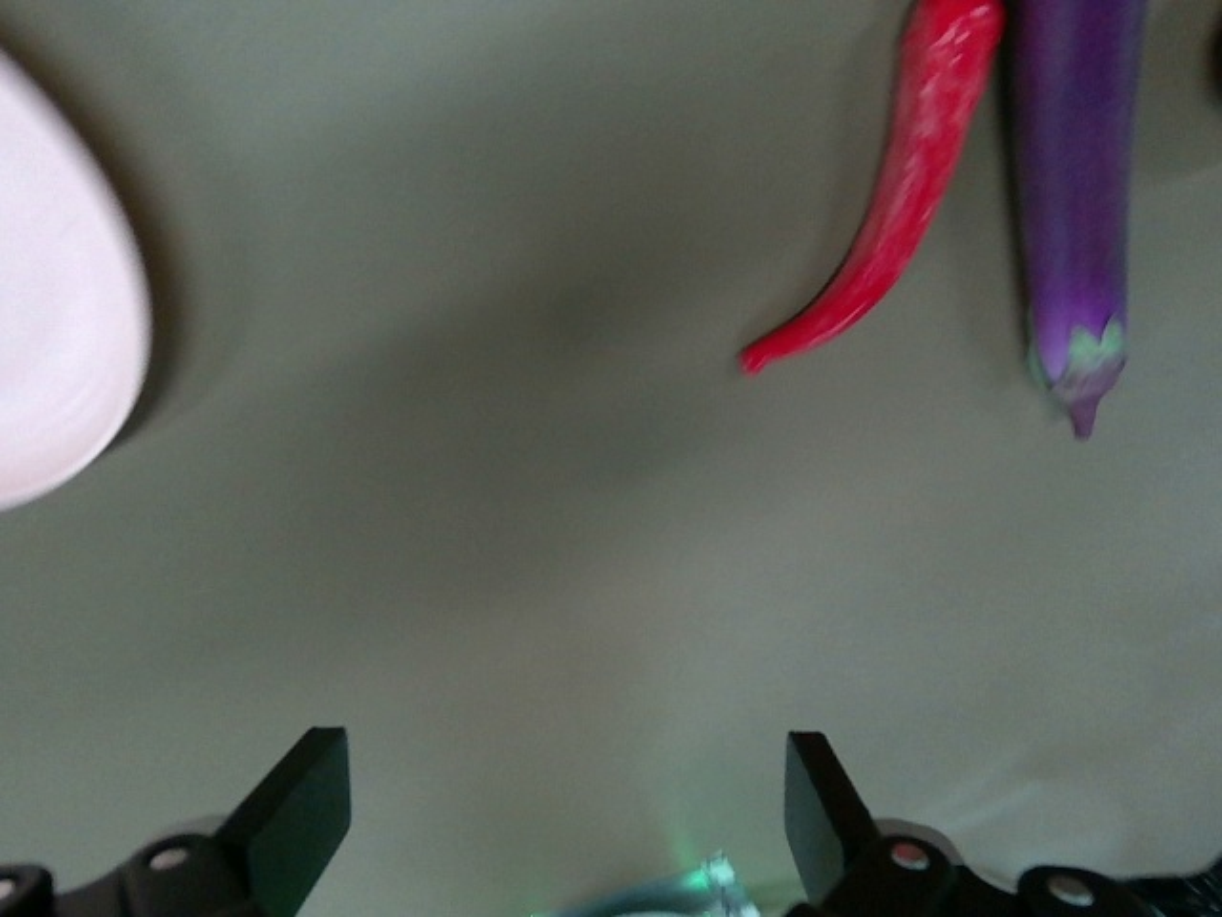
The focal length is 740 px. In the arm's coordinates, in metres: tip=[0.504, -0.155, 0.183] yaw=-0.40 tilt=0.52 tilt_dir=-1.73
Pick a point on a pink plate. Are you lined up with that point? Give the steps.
Pink plate: pixel (73, 291)
Going straight down, the gripper lands at: (529, 369)
Offset right in the picture: about -0.160 m
Offset up in the picture: about 0.052 m
Picture right, in the arm's axes = (cos(yaw), sin(yaw)) = (cos(-0.40), sin(-0.40)) = (0.921, -0.389)
Picture up, in the arm's axes = (-sin(yaw), cos(yaw)) = (0.389, 0.921)
Move = offset right * picture right + offset up * picture up = -0.160 * (0.921, -0.389) + 0.052 * (0.389, 0.921) = (-0.127, 0.110) m
New position = tip + move = (0.504, -0.155) + (-0.127, 0.110) = (0.377, -0.045) m
Distance to move = sqrt((-0.127)^2 + 0.110^2) = 0.168 m
Lined up (within 0.02 m)? 0.168 >= 0.02, so no
